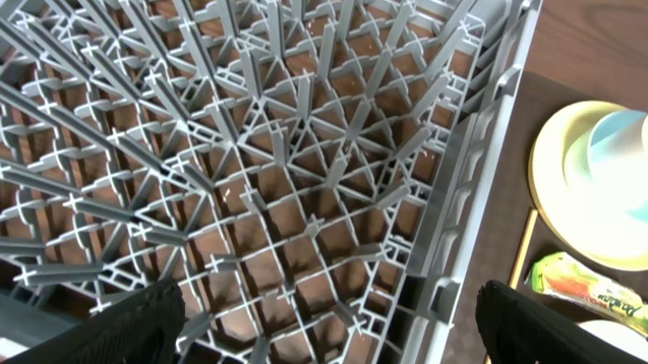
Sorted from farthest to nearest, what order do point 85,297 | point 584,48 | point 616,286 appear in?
point 584,48, point 616,286, point 85,297

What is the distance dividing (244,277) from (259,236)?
4.0 centimetres

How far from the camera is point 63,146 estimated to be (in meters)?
0.313

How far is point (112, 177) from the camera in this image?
306 millimetres

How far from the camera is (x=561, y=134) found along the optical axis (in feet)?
1.199

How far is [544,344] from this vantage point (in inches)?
2.64

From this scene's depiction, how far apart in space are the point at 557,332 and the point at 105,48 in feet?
1.402

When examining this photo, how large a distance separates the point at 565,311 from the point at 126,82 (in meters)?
0.486

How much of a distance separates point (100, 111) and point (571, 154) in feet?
1.619

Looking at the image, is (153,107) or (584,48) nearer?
(153,107)

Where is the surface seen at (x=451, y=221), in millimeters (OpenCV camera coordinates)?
(105, 32, 272)

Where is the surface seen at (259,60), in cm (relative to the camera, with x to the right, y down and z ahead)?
(-6.9, -13.1, 35.6)

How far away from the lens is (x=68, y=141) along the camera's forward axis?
0.321 metres

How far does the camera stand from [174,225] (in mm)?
309

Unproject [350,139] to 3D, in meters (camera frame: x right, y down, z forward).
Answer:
(0.027, -0.043, 0.336)

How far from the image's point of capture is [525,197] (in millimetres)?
352

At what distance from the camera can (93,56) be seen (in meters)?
0.258

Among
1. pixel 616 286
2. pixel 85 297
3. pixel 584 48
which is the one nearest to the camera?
pixel 85 297

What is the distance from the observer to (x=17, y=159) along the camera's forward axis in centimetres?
31.4

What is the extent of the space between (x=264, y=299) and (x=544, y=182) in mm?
315

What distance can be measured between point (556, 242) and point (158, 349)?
1.281ft

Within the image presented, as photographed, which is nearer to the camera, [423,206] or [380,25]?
[423,206]

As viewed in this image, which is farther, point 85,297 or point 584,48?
point 584,48
